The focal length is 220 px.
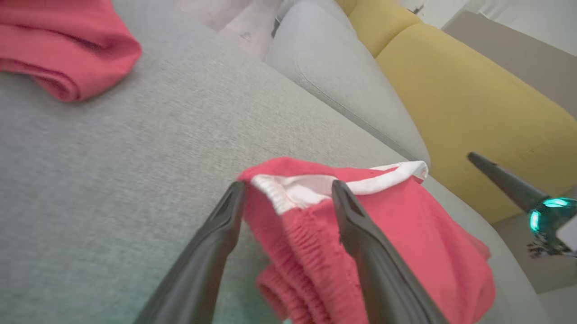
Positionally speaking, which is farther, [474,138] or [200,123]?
[474,138]

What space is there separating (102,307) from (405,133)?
0.702 m

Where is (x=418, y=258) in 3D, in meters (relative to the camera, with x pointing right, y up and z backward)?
(0.111, -0.075, -0.185)

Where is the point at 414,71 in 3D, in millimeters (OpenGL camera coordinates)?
(607, 479, -1036)

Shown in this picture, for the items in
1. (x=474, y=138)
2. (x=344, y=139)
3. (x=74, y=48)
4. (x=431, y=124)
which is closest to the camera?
(x=74, y=48)

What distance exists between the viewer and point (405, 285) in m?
0.058

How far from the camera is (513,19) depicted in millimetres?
1268

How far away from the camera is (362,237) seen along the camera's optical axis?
75 millimetres

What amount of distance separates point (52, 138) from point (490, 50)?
5.410 feet

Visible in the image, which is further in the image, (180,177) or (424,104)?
(424,104)

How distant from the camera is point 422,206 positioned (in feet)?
0.790

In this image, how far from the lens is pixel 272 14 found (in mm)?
1918

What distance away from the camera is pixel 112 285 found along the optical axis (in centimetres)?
9.0

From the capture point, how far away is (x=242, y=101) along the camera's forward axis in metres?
0.212

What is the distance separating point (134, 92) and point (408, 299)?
0.189 meters

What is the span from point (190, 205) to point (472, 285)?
22.7cm

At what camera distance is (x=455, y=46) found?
919 mm

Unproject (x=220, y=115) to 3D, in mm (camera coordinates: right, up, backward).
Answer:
(-57, 46, -182)

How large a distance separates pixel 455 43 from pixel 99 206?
4.317ft

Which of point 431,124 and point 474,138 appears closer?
point 474,138

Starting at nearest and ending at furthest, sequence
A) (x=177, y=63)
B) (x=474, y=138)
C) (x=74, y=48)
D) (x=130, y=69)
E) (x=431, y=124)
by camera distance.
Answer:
(x=74, y=48) → (x=130, y=69) → (x=177, y=63) → (x=474, y=138) → (x=431, y=124)

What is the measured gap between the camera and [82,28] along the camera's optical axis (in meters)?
0.129

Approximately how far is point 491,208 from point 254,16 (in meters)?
1.824
